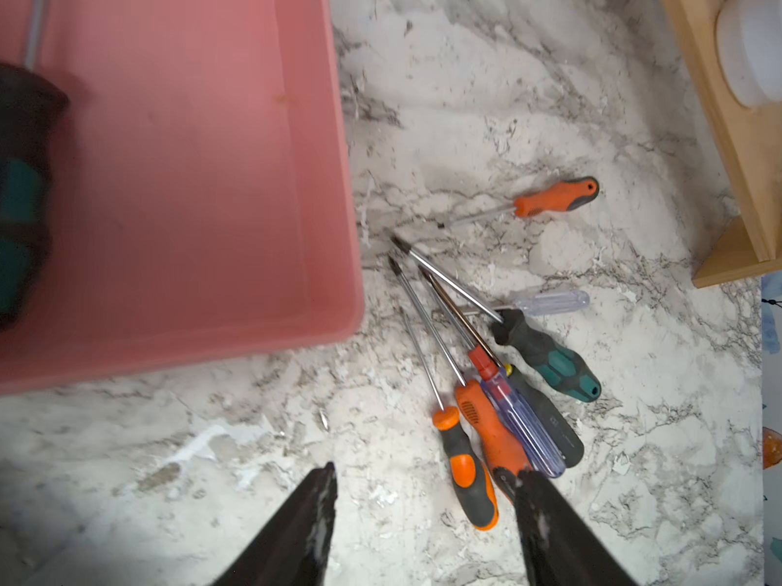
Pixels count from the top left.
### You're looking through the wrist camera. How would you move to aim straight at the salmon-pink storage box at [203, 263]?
Lining the jaws up with the salmon-pink storage box requires a translation of 4.7 inches to the left and 0.9 inches up.

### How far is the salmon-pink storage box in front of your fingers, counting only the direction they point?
The salmon-pink storage box lies ahead of the gripper tips, along the gripper axis, by 4.1 inches.

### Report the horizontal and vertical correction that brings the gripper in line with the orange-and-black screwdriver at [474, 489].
To aim the arm at the orange-and-black screwdriver at [474, 489], jog it 1.3 inches to the right and 4.6 inches down.

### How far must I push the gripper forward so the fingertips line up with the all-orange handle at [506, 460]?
In the gripper's forward direction, the gap from the tips to the all-orange handle at [506, 460] measures 3.6 inches.

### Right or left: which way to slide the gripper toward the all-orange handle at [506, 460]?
The lateral correction needed for the all-orange handle at [506, 460] is to the right.

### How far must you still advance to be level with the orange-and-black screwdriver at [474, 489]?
In the gripper's forward direction, the gap from the tips to the orange-and-black screwdriver at [474, 489] measures 3.1 inches.

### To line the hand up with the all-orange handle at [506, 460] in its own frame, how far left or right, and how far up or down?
To center the all-orange handle at [506, 460] on the tool axis, the gripper moves 2.2 inches to the right and 4.2 inches down.

